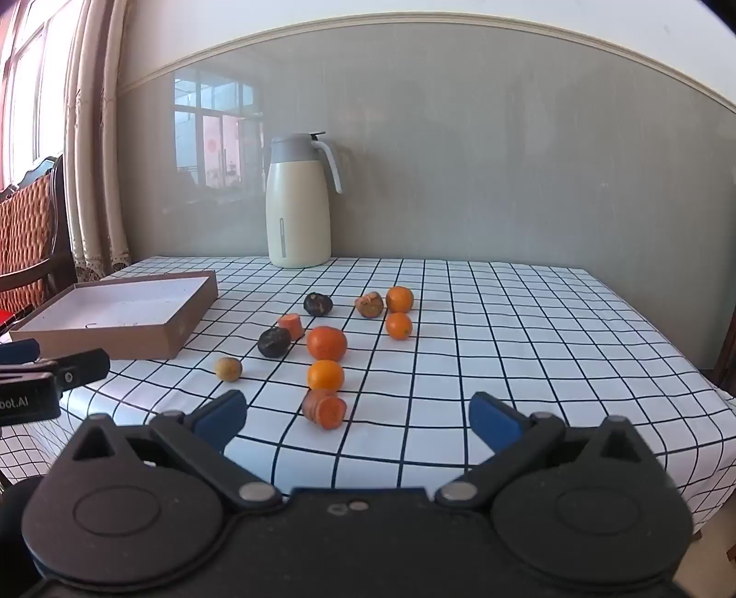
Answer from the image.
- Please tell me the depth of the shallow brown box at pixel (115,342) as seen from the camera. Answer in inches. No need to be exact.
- 14 inches
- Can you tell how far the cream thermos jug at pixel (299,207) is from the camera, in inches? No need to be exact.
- 25 inches
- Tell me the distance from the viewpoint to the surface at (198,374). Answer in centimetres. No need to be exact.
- 34 centimetres
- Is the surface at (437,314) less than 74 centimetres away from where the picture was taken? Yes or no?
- yes
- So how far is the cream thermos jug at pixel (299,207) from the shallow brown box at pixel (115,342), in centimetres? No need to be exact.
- 42 centimetres
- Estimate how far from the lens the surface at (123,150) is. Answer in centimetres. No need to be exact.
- 76 centimetres
